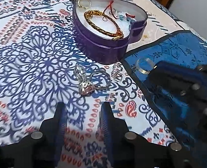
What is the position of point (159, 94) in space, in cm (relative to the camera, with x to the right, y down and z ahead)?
(6.3, 1.2, 16.2)

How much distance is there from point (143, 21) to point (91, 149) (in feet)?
0.498

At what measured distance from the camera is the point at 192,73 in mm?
126

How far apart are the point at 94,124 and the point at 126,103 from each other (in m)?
0.039

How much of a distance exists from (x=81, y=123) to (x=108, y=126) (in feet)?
0.146

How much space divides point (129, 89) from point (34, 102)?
0.095 m

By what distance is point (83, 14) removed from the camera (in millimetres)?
164

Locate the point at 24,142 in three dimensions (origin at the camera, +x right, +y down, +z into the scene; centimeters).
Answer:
(-4.2, 3.4, 7.2)

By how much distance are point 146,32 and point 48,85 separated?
0.521 feet

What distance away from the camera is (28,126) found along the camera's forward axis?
0.354 feet

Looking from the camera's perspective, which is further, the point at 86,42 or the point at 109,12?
the point at 109,12

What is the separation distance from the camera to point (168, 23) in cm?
23.4

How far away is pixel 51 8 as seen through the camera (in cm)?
19.8

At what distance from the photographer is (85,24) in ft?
0.477

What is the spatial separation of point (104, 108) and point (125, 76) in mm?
64

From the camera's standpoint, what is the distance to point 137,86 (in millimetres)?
162

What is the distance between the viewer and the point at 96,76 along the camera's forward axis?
0.160 metres

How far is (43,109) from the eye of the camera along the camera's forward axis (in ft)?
0.402

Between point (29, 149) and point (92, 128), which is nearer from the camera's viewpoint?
point (29, 149)

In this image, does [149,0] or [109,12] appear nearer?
[109,12]

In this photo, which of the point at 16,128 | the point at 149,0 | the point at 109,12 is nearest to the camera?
the point at 16,128

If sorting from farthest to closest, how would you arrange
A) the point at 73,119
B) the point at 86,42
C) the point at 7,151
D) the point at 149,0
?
the point at 149,0 → the point at 86,42 → the point at 73,119 → the point at 7,151

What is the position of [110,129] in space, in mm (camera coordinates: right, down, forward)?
(4, 28, 89)
